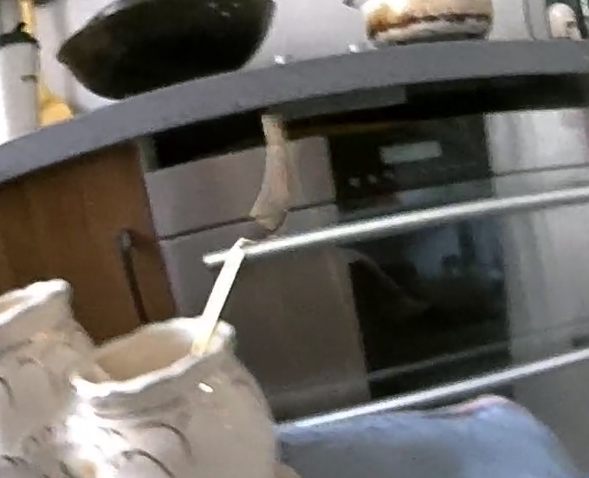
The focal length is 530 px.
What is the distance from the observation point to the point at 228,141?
63.5 centimetres

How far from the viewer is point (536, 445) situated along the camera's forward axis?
276 mm

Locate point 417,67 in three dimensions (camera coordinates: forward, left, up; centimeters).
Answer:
(55.6, -12.8, 19.1)

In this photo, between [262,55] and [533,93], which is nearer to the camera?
[533,93]

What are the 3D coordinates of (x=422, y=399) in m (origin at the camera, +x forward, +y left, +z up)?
(0.597, -0.150, -0.188)

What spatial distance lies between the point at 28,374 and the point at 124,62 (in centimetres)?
63.8

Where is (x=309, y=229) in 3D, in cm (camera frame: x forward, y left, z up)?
(60.3, -1.7, 1.0)

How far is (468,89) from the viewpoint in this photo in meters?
0.636

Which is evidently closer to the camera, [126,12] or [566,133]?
[566,133]

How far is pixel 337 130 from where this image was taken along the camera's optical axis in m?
0.625

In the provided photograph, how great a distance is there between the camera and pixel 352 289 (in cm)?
61.4

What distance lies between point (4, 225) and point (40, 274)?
0.247 ft

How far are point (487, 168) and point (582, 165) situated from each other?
136mm

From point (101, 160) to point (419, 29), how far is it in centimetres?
52.2

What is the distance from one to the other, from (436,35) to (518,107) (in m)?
0.228

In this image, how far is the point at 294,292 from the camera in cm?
61.0

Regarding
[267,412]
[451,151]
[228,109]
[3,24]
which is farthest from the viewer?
[3,24]

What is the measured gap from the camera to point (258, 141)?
0.622 meters

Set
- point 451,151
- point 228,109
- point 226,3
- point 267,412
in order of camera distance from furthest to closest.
point 226,3
point 451,151
point 228,109
point 267,412

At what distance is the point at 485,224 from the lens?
0.610m

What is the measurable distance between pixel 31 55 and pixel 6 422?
0.512m

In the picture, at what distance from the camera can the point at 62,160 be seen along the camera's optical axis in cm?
57.1

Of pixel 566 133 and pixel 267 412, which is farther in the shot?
pixel 566 133
